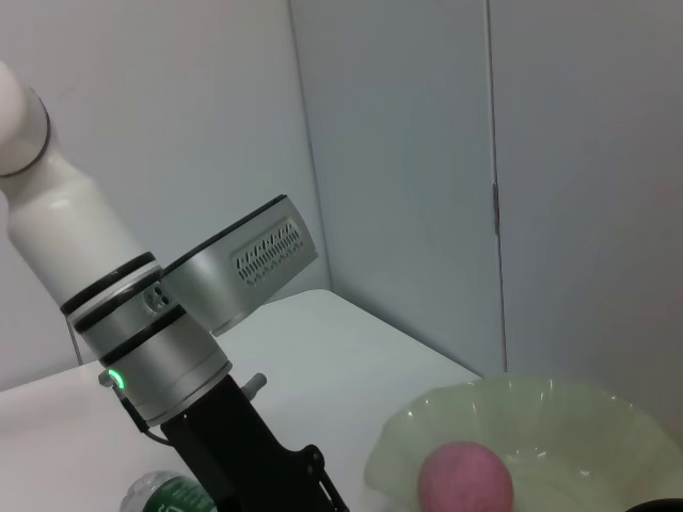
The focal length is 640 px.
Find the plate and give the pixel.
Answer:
(555,421)

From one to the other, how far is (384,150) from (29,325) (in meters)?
0.46

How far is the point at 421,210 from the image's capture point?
0.68m

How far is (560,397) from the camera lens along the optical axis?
51.9cm

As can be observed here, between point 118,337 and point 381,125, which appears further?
point 381,125

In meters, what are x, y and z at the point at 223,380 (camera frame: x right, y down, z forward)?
(-0.070, 0.069, 0.361)

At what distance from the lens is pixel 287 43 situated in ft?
2.75

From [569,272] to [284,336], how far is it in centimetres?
39.7

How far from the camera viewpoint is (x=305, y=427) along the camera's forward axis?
0.62 m

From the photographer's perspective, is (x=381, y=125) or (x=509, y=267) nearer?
(x=509, y=267)

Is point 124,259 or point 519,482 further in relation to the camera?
point 519,482

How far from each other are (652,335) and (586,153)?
137 millimetres

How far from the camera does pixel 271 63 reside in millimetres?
836

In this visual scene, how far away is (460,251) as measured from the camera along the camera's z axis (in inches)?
24.98

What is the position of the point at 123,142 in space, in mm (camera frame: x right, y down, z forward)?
(-267, -136, 771)

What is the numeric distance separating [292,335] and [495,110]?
0.40m

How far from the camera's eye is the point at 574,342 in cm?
52.9

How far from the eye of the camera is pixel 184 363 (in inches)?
13.80
